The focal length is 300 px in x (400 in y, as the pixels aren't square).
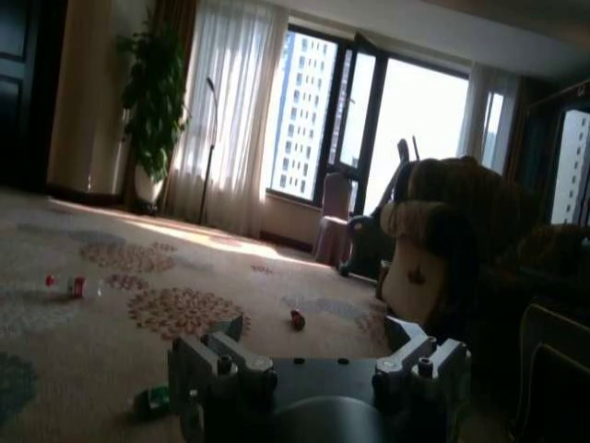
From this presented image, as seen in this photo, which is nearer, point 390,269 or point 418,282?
point 418,282

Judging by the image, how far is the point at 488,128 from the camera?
158.99 inches

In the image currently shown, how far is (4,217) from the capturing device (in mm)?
2022

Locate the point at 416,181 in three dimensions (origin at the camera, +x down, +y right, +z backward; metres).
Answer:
(-0.234, 0.842, -2.150)

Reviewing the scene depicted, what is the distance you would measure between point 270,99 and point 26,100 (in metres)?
2.545

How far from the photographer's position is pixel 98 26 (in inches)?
119.50

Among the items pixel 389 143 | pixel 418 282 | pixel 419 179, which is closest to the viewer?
pixel 418 282

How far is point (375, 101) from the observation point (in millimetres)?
4219

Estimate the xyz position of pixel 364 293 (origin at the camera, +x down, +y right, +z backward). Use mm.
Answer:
(462, 585, -2673)

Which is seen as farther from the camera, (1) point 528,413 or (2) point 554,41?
(2) point 554,41

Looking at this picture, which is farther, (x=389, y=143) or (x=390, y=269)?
(x=389, y=143)

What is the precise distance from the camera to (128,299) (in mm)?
1386

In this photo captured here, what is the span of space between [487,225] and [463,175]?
12.03 inches

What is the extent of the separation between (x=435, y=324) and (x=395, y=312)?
53.2 centimetres

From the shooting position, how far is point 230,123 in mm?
3984

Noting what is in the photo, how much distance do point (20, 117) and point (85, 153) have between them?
23.01 inches

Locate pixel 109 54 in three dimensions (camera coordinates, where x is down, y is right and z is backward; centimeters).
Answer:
(-132.1, -196.9, -309.3)

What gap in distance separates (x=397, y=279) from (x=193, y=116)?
10.204 ft

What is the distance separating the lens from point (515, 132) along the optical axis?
3.871m

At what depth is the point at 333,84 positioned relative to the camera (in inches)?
166.61

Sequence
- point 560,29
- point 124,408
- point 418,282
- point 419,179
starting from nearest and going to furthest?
1. point 124,408
2. point 418,282
3. point 419,179
4. point 560,29

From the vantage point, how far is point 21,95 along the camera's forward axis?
2924 mm

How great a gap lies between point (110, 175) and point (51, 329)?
9.077ft
